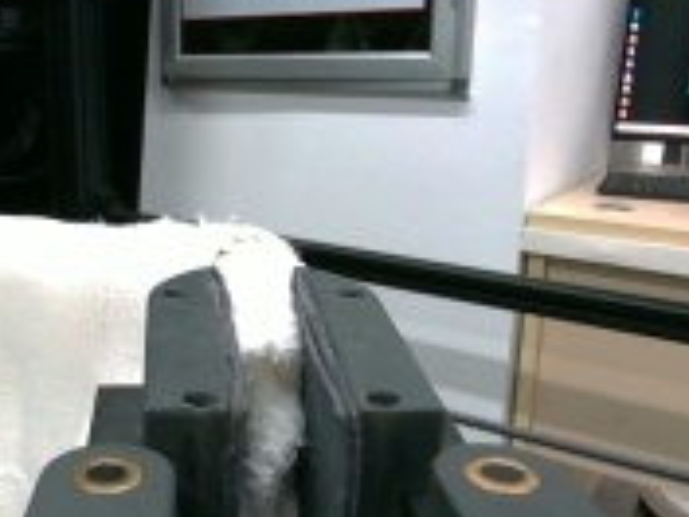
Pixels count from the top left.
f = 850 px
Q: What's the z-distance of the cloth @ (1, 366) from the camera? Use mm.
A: 155 mm
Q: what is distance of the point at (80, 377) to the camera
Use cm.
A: 14.6 cm
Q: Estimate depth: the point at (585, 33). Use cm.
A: 151.8 cm
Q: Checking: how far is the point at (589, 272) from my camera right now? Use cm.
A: 138.8 cm
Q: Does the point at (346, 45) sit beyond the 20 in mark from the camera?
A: Yes
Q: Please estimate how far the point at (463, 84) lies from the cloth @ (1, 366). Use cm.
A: 130.5 cm
